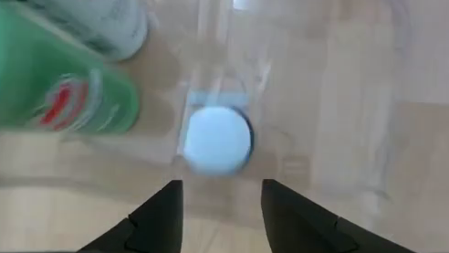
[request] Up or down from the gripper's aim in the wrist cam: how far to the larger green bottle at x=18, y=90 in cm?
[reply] up: 3.8 cm
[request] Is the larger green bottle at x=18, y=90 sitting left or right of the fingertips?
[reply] left
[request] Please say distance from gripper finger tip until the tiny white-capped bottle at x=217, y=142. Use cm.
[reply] 1.8 cm
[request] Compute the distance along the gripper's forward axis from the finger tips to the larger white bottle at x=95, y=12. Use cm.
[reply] 6.2 cm
